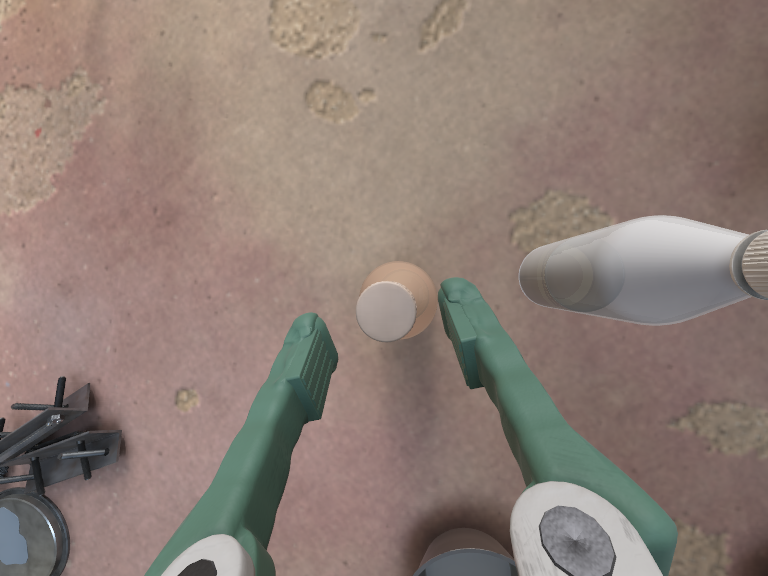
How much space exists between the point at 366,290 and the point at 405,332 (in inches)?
1.05

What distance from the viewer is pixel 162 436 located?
401 millimetres

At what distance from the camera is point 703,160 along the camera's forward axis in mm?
326

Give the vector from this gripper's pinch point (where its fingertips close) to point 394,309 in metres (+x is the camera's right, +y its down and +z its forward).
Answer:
(0.004, -0.007, 0.003)

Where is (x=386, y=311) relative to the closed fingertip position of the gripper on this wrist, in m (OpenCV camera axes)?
(0.000, -0.006, 0.003)

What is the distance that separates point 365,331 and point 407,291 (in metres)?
0.027

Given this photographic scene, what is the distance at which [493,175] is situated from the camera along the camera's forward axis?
350 millimetres

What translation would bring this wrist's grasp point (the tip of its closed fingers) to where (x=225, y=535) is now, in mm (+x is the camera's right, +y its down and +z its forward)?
(-32, 32, -76)

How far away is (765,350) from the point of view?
322 millimetres

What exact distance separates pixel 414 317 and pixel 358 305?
0.088ft

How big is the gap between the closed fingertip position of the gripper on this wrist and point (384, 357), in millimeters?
242

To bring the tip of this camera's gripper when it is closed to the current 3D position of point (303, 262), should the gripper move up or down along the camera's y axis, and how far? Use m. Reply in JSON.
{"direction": "up", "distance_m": 0.049}

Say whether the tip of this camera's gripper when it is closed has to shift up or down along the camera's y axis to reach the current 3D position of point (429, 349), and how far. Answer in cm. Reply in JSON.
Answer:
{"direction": "down", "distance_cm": 5.8}

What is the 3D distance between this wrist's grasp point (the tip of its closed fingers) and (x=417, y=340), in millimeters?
236

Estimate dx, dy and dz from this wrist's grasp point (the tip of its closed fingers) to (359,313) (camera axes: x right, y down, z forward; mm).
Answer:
(-12, -5, 5)

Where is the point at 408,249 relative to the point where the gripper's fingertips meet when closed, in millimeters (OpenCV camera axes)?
(29, -64, 227)

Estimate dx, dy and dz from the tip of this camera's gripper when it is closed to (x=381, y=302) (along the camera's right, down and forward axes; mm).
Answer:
(-2, -10, 3)

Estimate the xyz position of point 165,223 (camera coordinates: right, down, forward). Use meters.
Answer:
(-0.292, -0.086, 0.396)

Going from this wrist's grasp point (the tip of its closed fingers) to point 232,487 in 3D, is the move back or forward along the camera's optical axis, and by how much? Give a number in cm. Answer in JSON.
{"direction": "back", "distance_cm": 6.5}

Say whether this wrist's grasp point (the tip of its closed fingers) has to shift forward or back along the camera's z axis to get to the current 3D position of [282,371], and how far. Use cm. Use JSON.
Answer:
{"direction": "back", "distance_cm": 2.7}
